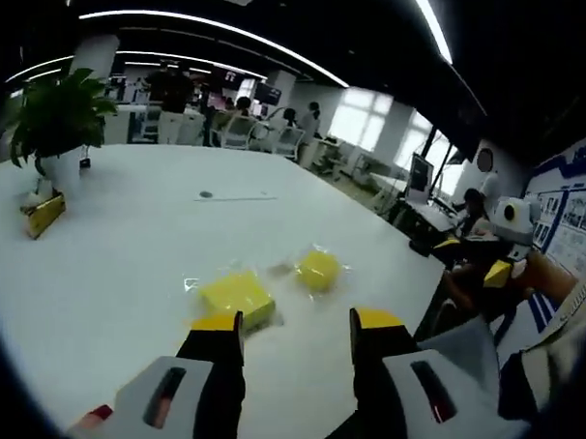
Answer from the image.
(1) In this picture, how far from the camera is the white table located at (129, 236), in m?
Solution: 0.30
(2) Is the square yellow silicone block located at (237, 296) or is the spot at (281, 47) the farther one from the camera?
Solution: spot at (281, 47)
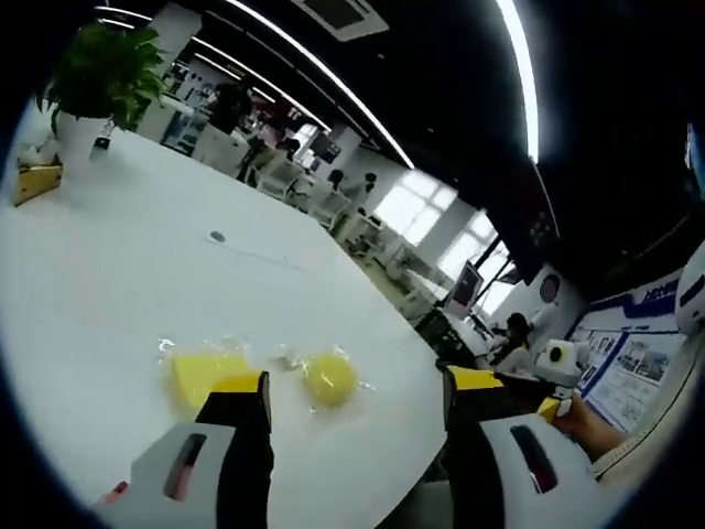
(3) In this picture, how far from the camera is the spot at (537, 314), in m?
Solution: 1.72
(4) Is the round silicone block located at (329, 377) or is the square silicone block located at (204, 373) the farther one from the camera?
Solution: round silicone block
